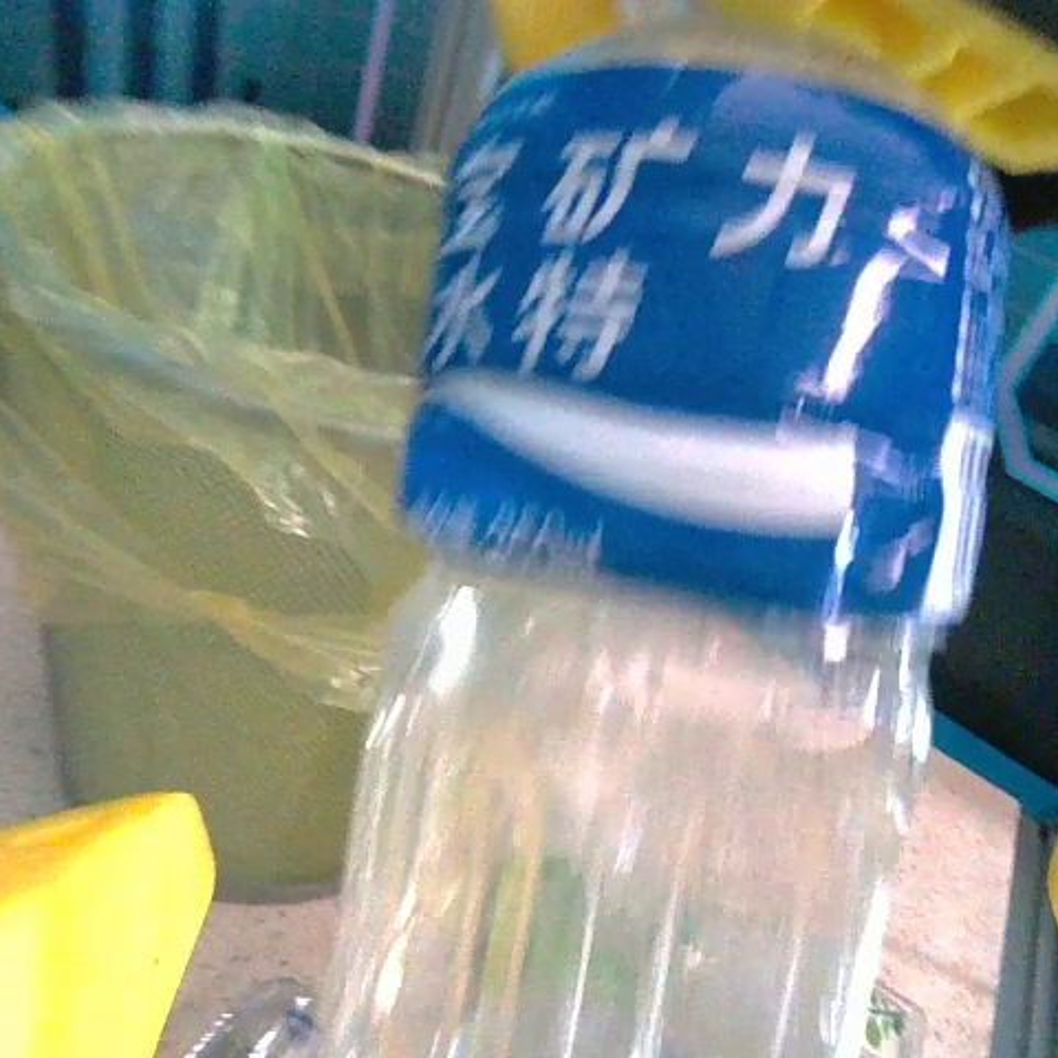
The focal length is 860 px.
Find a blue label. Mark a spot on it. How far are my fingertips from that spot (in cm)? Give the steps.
Where the fingertips would meet: pixel (628, 843), depth ≈ 9.3 cm
Blue label: pixel (713, 331), depth ≈ 7.0 cm
Forward = object depth - fingertip depth = 7.0 - 9.3 = -2.3 cm
Right of the fingertips ≈ 0.7 cm
Down from the fingertips ≈ -5.0 cm
Distance = sqrt(forward^2 + right^2 + down^2) = sqrt((-2.3)^2 + 0.7^2 + (-5.0)^2) = 5.5 cm
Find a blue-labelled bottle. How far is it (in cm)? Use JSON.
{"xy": [697, 446], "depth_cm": 7.0}
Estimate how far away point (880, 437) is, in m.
0.07
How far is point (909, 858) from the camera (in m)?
0.57
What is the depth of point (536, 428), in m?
0.07
